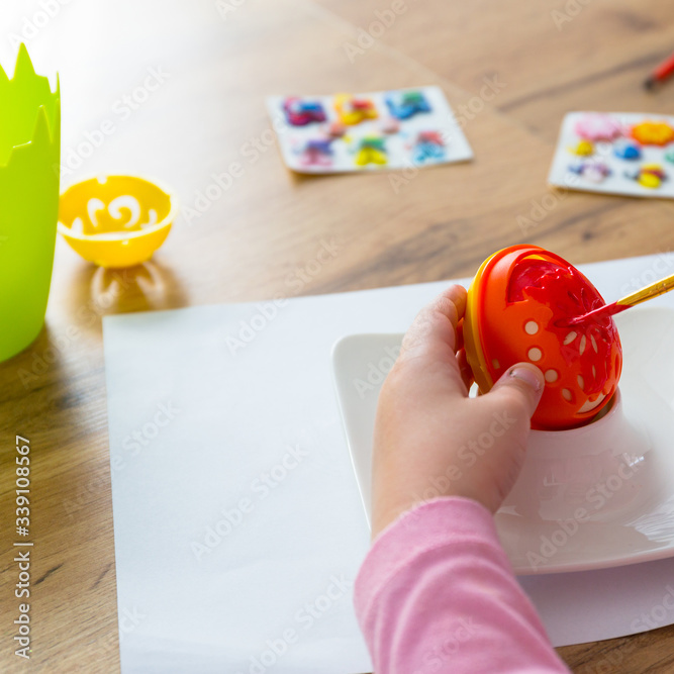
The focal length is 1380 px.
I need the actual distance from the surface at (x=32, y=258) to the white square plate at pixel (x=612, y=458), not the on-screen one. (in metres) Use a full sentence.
The estimated distance from the white square plate at pixel (x=612, y=458) to the surface at (x=32, y=258) is 0.210 m.
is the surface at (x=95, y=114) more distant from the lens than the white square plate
yes
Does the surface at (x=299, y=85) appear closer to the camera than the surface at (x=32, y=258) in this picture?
no
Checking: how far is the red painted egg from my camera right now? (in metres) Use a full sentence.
The red painted egg appears at a camera distance of 0.445 m.
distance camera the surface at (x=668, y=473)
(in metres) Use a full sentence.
Looking through the camera, the surface at (x=668, y=473) is about 0.457 m away.
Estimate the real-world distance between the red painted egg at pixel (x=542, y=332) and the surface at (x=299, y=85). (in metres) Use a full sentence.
From the red painted egg at pixel (x=542, y=332) to the surface at (x=299, y=85) it is 0.279 m.
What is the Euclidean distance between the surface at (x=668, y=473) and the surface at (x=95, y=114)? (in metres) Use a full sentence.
The distance of the surface at (x=668, y=473) from the surface at (x=95, y=114) is about 0.330 m.
